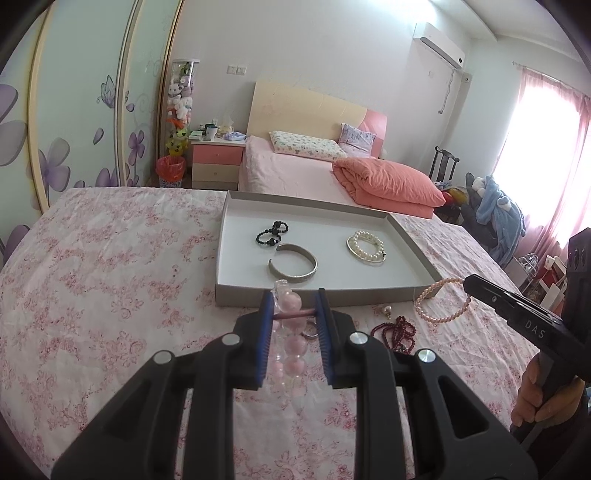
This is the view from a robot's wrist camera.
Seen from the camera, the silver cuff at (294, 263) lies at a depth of 30.8 cm.
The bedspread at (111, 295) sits 18.8 cm from the camera.
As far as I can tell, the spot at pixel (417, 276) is 34.9 cm from the camera.
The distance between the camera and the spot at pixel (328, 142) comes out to 201.9 cm.
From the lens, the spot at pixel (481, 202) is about 152.9 cm away.
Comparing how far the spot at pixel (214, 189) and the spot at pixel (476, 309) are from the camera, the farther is the spot at pixel (214, 189).
